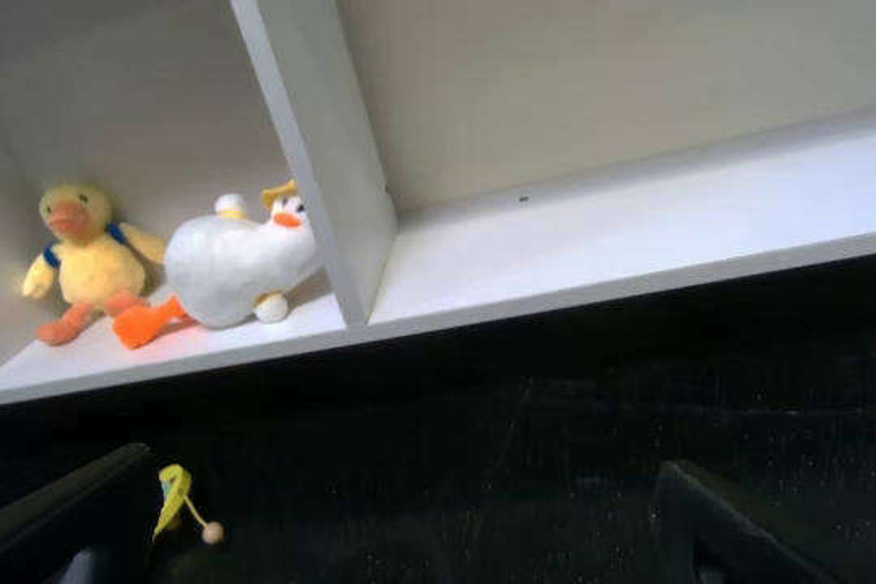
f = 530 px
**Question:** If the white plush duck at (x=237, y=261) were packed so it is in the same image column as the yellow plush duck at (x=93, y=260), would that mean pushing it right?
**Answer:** no

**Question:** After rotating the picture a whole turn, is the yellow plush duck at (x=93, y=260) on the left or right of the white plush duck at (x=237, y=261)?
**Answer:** left

